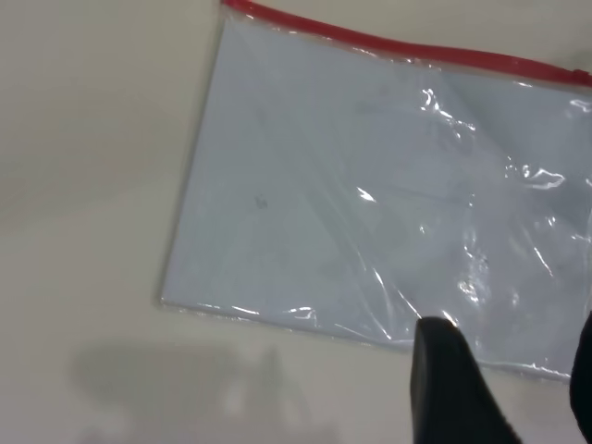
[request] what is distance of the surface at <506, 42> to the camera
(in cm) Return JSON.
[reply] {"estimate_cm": 47.2}
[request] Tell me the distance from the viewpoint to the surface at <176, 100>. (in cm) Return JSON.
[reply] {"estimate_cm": 40.6}
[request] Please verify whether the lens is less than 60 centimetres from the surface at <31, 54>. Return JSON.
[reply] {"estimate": true}
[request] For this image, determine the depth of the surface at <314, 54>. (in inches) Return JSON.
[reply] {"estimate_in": 17.0}
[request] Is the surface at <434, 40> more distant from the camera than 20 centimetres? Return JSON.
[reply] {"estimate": true}
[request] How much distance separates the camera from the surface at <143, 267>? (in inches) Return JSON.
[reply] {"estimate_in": 14.8}
